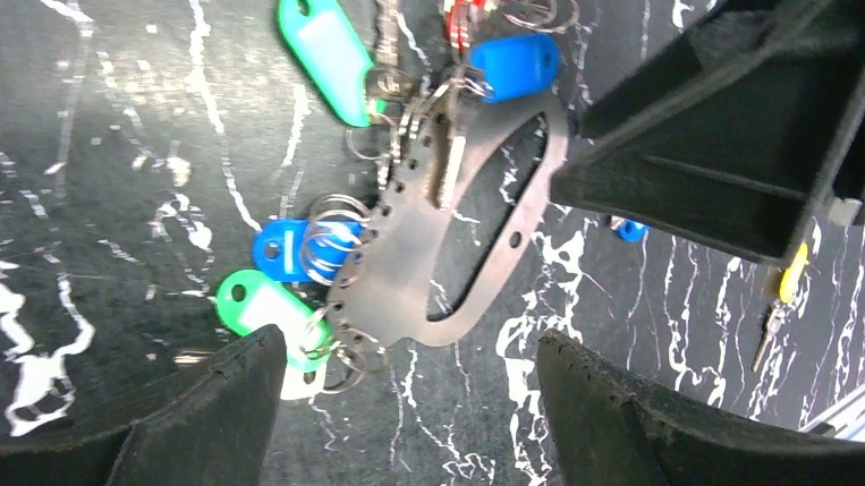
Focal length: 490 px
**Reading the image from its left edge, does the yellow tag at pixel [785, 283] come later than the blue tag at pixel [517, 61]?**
Yes.

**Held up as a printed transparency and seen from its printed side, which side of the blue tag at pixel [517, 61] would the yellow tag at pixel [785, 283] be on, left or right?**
Right.

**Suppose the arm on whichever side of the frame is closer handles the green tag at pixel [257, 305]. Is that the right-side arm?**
No.

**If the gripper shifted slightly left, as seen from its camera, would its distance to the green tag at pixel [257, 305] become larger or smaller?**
Smaller.

